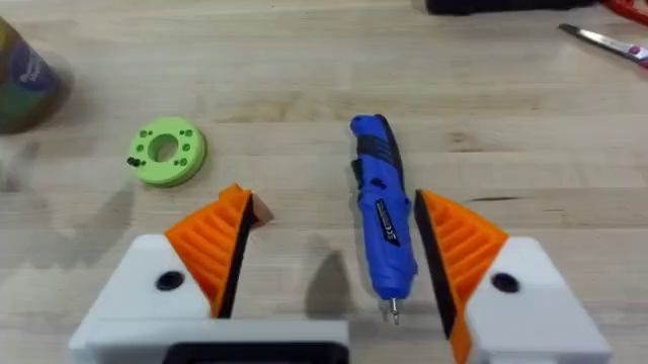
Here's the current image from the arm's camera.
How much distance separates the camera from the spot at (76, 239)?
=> Roughly 43.1 cm from the viewpoint.
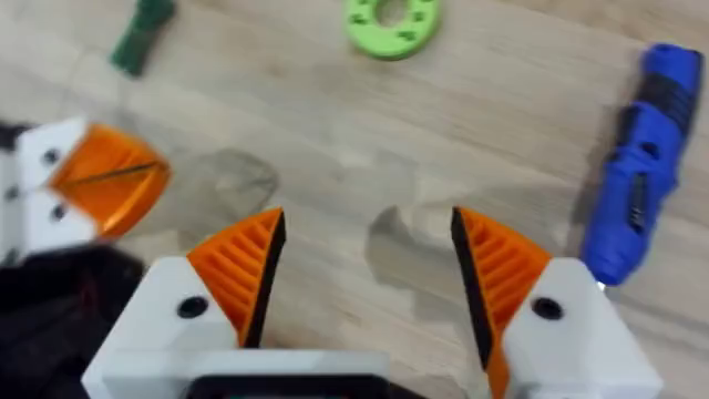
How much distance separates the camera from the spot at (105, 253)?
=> Roughly 47.2 cm from the viewpoint.
